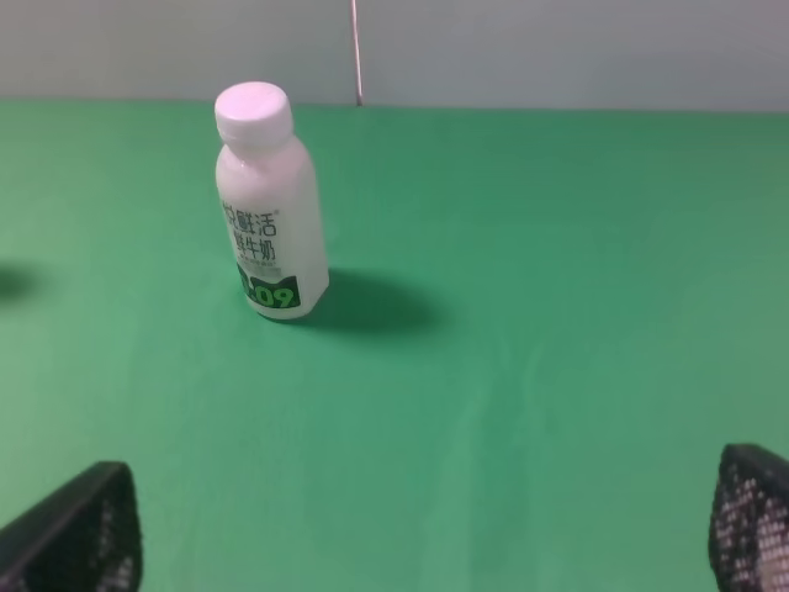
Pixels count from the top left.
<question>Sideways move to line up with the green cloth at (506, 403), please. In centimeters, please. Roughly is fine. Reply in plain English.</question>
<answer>Lining my fingers up with the green cloth takes a sideways move of 7 centimeters right.</answer>
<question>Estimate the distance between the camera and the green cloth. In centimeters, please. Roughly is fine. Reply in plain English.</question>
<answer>The green cloth sits 45 centimeters from the camera.</answer>
